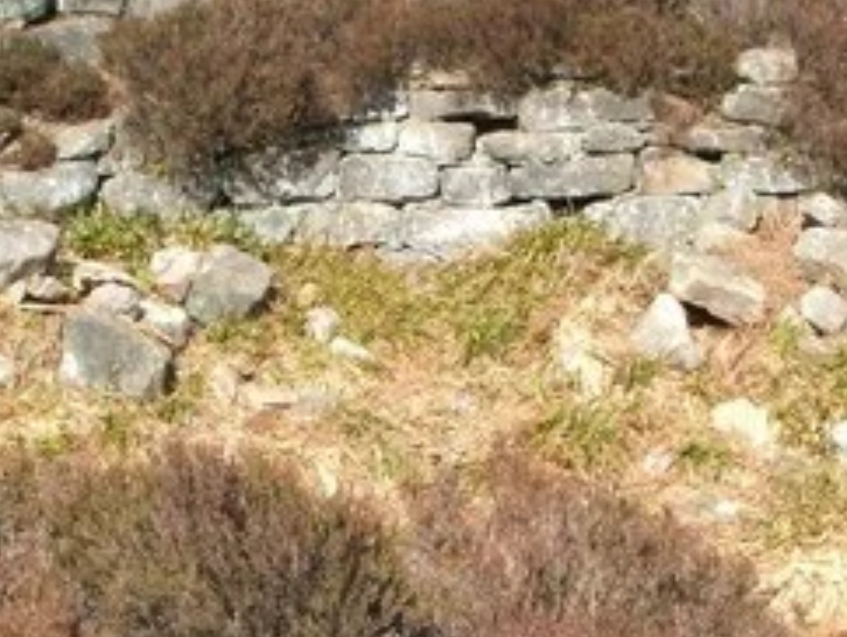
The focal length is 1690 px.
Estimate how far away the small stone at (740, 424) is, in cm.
740.6
